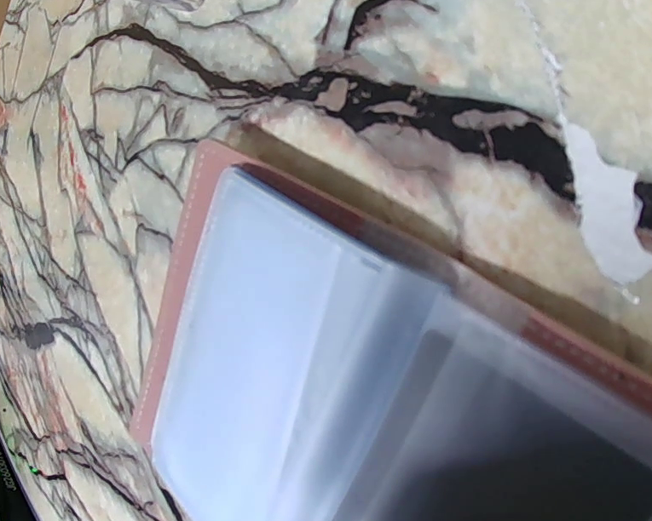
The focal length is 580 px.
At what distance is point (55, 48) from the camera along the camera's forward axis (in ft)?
0.936

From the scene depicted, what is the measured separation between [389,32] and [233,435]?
0.104m

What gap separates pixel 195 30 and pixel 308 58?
0.061m

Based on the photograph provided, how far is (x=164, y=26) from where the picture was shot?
19.7cm

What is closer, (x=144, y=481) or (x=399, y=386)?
(x=399, y=386)

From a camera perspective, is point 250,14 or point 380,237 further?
point 250,14

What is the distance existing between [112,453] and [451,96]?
0.610 ft

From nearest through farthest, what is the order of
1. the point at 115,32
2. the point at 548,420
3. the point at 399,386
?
the point at 548,420 → the point at 399,386 → the point at 115,32

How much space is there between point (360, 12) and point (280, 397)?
0.094 meters

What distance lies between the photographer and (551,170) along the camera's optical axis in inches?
3.87

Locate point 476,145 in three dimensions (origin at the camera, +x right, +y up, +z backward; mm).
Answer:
(30, 22, -109)

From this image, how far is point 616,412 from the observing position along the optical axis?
0.252 ft

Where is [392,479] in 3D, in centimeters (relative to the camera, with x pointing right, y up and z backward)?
(1.3, -4.3, -10.5)

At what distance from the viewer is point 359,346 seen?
113mm

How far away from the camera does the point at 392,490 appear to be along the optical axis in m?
0.105

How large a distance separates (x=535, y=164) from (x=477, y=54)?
27mm

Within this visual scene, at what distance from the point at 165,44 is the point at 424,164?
12.5cm

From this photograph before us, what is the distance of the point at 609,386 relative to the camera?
0.080 m

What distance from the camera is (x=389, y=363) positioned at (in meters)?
0.110

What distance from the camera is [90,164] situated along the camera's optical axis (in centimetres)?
23.2

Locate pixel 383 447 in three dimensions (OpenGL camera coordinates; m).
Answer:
(0.011, -0.037, -0.108)

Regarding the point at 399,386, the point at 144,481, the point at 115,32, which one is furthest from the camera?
the point at 115,32

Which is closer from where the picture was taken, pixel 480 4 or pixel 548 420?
pixel 548 420
